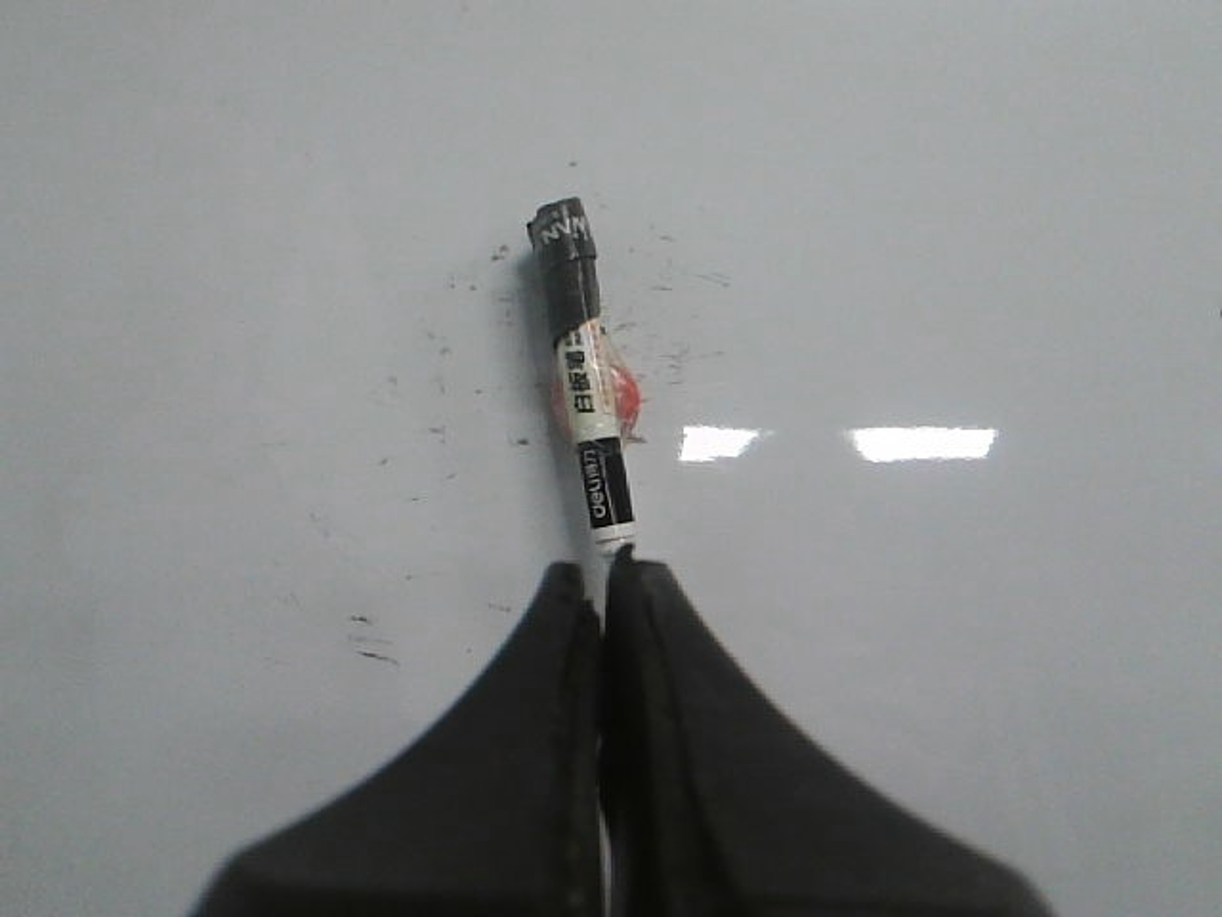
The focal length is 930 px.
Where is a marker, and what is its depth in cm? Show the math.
Pixel: (562, 243)
Edges: (554, 204), (623, 542)
Apparent size = sqrt((623 - 554)^2 + (542 - 204)^2) = 345 px
Actual size: about 11.1 cm
Distance = focal length * actual size / apparent size = 930 * 11.1 / 345 = 29.9 cm
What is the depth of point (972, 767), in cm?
31.0
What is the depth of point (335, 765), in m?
0.312
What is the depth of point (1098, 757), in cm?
30.9
